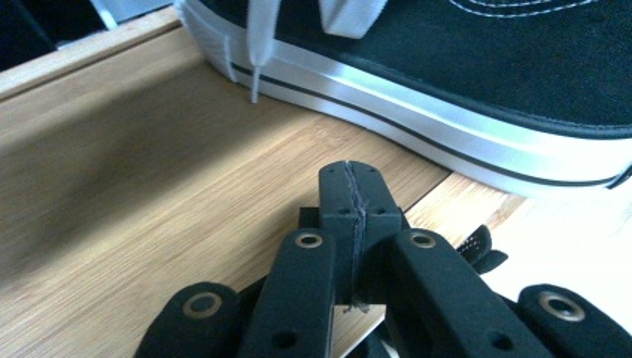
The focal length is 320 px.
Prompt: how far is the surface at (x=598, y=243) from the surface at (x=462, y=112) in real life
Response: 0.29 m

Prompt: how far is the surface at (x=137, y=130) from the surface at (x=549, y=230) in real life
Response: 0.35 m

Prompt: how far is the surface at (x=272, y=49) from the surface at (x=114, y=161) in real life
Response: 0.09 m

